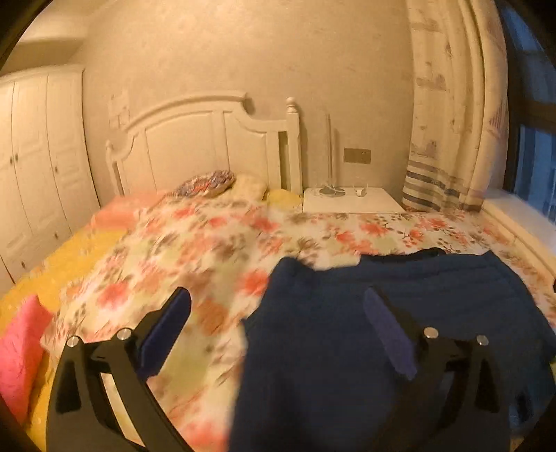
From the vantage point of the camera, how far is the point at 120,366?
46 millimetres

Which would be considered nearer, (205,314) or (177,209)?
(205,314)

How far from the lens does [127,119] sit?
119.3cm

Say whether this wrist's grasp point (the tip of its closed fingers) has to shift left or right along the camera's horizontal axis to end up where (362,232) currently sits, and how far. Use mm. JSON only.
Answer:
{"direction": "right", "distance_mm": 212}

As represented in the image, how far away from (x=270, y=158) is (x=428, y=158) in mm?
869

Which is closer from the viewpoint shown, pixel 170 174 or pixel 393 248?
pixel 393 248

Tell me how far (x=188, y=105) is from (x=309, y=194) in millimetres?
928

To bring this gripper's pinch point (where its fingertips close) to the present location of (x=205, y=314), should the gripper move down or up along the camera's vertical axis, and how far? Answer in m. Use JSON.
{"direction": "down", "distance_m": 0.094}

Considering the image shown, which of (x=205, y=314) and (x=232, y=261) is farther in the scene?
(x=232, y=261)

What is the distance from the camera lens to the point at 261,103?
1.095 meters

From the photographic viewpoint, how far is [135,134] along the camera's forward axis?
119.9 centimetres

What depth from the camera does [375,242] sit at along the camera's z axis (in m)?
0.464

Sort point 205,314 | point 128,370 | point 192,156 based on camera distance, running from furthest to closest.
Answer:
point 192,156, point 205,314, point 128,370

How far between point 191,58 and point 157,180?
897 millimetres

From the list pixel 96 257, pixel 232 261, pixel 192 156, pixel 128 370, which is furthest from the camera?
pixel 192 156

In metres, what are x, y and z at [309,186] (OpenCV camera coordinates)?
(0.201, -0.267, 1.295)

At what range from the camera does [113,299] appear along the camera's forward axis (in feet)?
0.931

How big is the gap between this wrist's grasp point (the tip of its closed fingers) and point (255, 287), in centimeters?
25.5

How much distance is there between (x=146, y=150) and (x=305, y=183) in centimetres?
114.2

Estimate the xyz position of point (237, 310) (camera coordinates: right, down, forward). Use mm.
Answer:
(-64, 130, 327)

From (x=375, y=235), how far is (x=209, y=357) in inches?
17.42

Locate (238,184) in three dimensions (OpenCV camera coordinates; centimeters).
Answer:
(-20.5, -24.0, 112.2)

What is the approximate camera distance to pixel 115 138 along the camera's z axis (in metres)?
1.274

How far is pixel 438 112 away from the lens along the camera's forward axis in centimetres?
69.3

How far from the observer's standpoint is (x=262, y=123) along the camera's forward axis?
1.110 metres

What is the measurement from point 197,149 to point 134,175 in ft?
2.032

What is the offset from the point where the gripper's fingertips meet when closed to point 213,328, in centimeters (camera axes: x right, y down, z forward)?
(-9.4, 11.3, 15.8)
